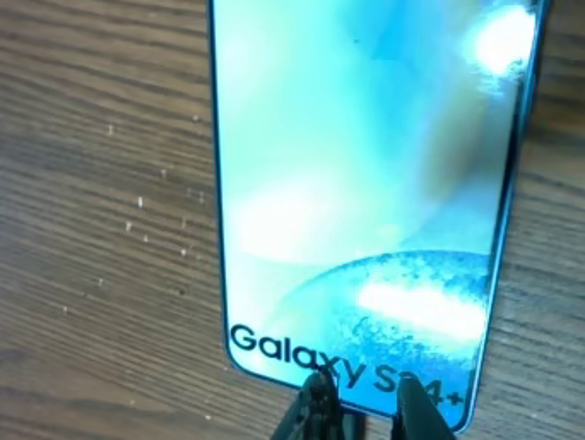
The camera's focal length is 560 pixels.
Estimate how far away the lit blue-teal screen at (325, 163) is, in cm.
13.9
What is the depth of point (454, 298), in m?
0.136
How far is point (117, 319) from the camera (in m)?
0.190
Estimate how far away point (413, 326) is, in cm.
14.2
